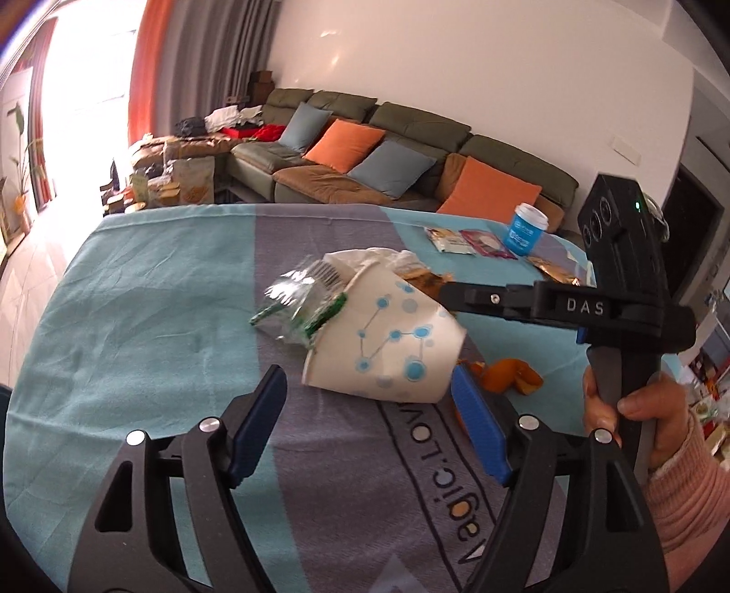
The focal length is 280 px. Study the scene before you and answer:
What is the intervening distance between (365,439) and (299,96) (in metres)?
2.489

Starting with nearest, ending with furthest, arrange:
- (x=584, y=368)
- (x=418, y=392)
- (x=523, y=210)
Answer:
(x=418, y=392), (x=584, y=368), (x=523, y=210)

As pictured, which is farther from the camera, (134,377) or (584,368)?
(584,368)

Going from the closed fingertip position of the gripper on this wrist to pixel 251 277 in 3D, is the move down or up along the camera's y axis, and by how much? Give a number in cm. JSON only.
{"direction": "up", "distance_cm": 4.7}

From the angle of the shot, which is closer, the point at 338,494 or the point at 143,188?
the point at 338,494

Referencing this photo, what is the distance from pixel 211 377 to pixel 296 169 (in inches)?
58.85

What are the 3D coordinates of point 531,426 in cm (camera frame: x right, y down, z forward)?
(4.7, 3.9, 6.4)

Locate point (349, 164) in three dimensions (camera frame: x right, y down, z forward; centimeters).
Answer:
(-10.4, -74.0, 149.2)

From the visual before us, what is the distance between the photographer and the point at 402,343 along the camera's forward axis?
13.8 centimetres

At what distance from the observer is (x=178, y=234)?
21.0 centimetres

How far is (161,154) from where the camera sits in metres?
1.267

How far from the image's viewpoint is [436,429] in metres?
0.137

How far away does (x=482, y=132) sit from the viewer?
129.4 cm

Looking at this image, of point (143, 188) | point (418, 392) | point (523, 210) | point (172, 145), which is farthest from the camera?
point (172, 145)

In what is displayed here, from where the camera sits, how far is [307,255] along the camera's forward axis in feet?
0.766

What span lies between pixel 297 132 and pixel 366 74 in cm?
69.2

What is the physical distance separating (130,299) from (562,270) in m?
0.528

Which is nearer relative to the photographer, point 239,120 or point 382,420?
point 382,420

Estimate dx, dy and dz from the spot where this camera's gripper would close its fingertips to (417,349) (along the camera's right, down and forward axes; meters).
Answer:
(0.025, -0.007, 0.005)

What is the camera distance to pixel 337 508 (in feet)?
0.308

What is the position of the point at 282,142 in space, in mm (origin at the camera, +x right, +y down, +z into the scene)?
(-619, -1098, 1761)

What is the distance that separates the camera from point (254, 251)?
0.718 ft

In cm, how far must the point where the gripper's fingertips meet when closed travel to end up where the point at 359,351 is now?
0.9

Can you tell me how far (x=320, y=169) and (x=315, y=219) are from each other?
4.406 feet

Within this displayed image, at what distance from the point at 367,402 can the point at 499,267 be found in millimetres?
253

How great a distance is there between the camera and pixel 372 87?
5.354 ft

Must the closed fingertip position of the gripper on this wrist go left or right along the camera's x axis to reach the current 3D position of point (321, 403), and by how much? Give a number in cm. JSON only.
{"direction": "left", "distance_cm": 2.3}
